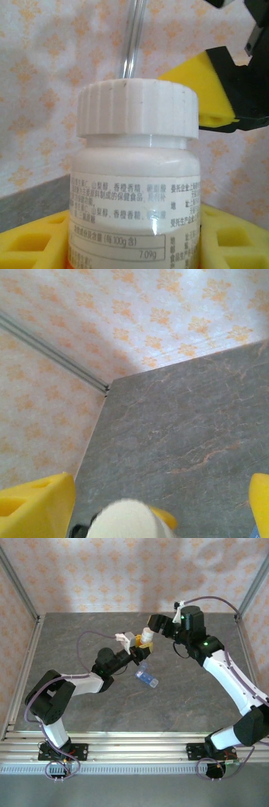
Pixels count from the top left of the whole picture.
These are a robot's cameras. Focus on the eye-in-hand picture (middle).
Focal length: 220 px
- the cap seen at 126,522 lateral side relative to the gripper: Left
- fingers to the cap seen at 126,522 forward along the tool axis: 0.8cm
